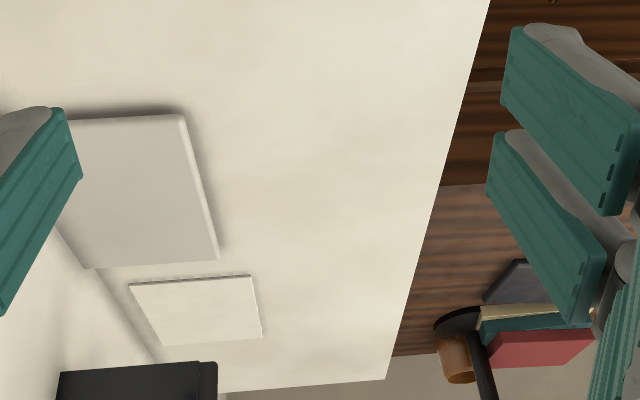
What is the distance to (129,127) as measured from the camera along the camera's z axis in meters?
0.678

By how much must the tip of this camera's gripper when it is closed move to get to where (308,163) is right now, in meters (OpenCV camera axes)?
(-0.009, -0.039, 0.670)

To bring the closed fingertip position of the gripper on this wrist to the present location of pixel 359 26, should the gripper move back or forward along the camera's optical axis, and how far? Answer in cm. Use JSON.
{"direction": "forward", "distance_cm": 49.0}

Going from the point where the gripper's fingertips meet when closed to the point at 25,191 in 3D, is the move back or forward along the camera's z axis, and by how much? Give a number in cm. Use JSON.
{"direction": "back", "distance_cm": 2.1}

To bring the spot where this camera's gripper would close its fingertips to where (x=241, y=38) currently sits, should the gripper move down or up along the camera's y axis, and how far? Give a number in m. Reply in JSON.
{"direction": "up", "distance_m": 0.162}

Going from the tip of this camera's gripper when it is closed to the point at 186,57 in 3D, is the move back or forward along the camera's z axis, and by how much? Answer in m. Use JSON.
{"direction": "forward", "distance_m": 0.504}

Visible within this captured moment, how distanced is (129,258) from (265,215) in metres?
0.229

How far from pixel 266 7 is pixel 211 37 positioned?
0.230ft

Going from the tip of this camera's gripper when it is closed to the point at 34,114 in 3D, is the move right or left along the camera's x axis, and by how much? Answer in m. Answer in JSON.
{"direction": "left", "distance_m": 0.054}

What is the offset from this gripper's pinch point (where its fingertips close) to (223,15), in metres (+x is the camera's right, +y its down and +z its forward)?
(-0.093, -0.179, 0.465)

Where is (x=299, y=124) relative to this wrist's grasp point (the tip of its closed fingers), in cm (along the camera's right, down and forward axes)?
(-1.9, -8.4, 60.6)

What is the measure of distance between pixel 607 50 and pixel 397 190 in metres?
0.574

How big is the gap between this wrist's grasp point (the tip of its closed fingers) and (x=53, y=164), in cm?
5.1

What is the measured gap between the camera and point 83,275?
924 millimetres

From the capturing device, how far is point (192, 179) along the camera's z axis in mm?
766

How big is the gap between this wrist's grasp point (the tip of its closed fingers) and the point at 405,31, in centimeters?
53.9

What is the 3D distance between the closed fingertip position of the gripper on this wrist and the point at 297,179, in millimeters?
698

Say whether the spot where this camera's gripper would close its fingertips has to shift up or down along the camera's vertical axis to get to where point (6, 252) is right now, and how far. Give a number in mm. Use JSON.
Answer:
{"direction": "down", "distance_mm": 21}

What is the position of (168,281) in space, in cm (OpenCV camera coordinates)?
(-27.1, 14.6, 102.9)

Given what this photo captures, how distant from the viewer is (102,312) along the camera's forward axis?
1001 millimetres
